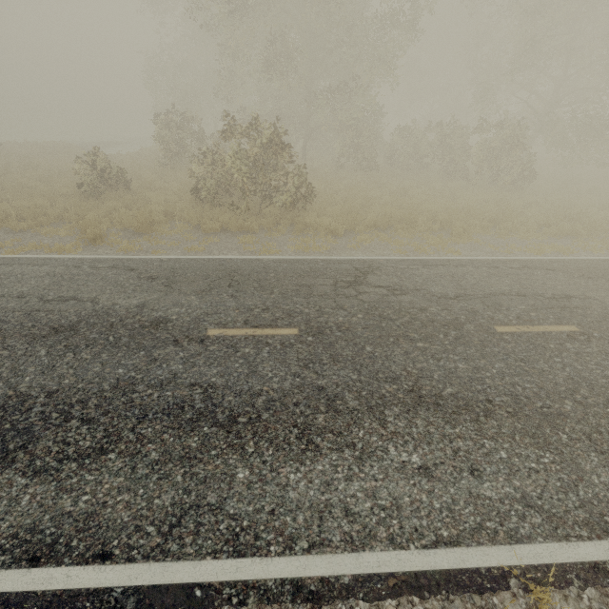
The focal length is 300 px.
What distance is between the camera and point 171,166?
19031 mm

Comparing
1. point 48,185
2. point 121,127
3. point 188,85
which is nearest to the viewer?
point 48,185

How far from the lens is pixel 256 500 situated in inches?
142

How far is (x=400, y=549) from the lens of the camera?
3.28 m

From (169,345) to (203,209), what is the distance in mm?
7916

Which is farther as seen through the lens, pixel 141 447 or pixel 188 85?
pixel 188 85

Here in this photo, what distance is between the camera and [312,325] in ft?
20.4

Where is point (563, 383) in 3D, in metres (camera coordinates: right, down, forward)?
(4.37, 1.34, 5.13)

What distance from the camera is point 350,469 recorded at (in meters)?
3.91

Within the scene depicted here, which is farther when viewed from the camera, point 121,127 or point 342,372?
point 121,127

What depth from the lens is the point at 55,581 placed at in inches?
118

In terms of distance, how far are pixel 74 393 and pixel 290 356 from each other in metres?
3.42

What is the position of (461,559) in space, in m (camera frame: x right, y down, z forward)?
(1.66, 2.70, 3.22)

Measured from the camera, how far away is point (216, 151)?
40.3 feet

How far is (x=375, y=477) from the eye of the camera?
3.85 metres

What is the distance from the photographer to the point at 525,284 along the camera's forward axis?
26.1 feet

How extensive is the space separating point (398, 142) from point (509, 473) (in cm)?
1991

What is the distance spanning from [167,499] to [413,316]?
5.37 m

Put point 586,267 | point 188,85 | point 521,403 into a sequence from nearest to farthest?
point 521,403 → point 586,267 → point 188,85

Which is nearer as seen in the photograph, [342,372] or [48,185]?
[342,372]

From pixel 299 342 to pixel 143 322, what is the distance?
3.21 meters
